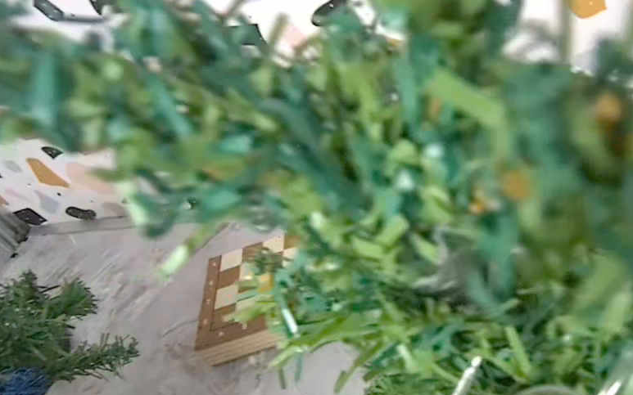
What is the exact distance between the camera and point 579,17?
491mm

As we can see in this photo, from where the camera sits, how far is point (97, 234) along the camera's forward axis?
2.862 feet

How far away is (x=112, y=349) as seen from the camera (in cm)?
50.0

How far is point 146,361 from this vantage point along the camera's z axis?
65.6 cm

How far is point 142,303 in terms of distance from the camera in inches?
28.66

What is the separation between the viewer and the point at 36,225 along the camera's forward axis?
0.98 m

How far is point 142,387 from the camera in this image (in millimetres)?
632

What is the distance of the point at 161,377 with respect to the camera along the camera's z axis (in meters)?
0.63
